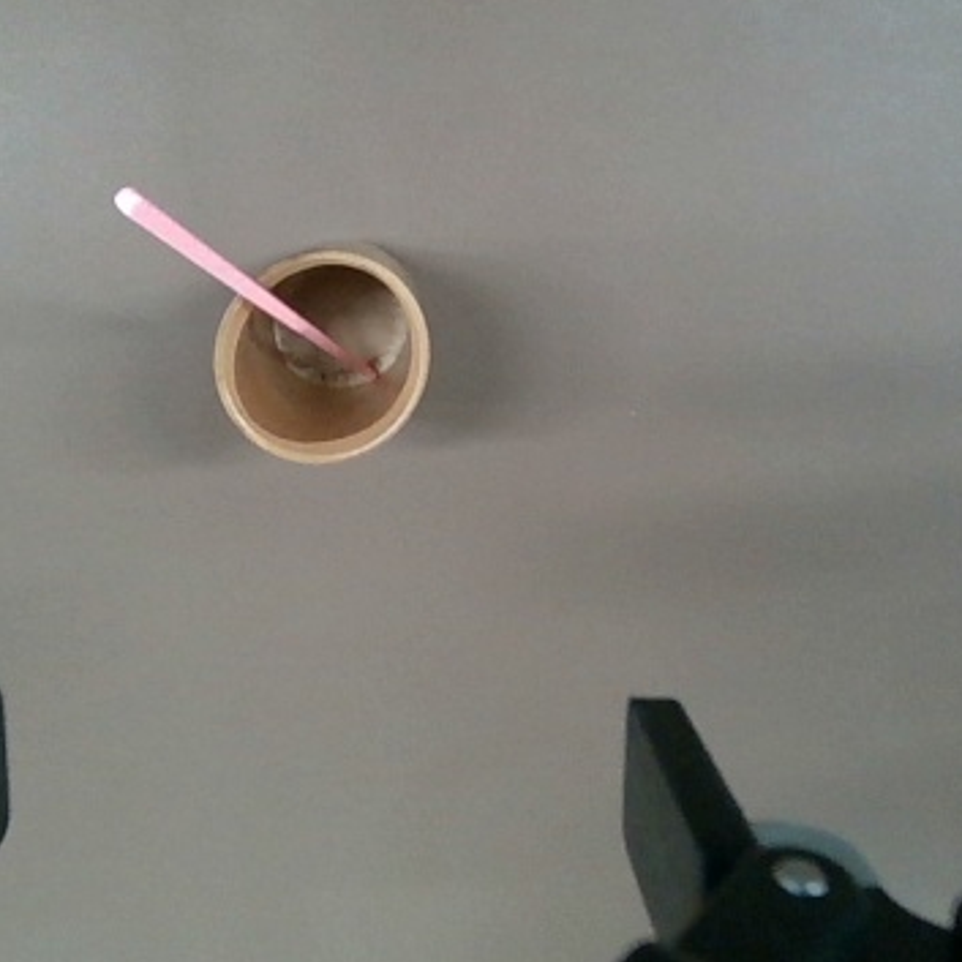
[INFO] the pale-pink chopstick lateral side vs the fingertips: Left.
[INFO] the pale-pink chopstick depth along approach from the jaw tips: 212mm.
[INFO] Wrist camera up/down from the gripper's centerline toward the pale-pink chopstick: Up.
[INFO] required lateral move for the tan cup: Left.
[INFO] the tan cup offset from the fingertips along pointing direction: 306mm.
